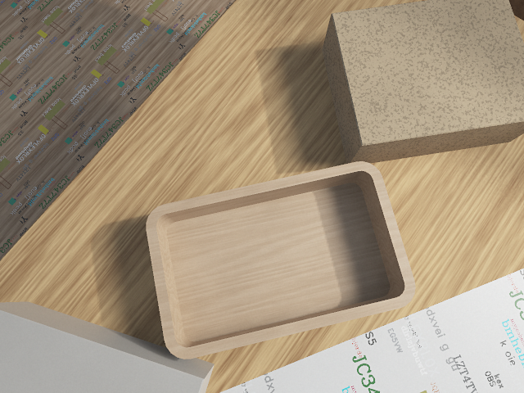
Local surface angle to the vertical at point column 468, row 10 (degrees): 90
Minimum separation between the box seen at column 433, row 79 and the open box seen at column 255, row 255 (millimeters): 8
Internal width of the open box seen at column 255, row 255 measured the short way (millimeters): 91
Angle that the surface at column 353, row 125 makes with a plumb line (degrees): 1
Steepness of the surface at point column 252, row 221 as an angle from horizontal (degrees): 0
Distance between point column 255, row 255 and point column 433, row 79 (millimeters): 186
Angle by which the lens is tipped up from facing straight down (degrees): 14
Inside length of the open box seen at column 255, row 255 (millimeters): 157
